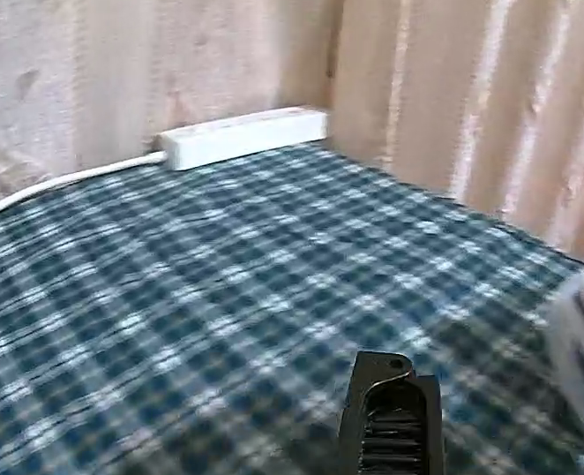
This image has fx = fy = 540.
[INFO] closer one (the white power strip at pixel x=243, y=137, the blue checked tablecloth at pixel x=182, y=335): the blue checked tablecloth
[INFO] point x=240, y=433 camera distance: 9 in
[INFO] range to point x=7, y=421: 9 in
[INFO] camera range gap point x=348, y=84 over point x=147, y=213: 5 in
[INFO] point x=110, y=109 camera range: 18 in
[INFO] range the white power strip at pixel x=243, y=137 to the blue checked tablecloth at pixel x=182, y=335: 11 in
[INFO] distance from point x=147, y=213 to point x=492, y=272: 10 in
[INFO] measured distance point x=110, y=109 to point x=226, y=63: 5 in
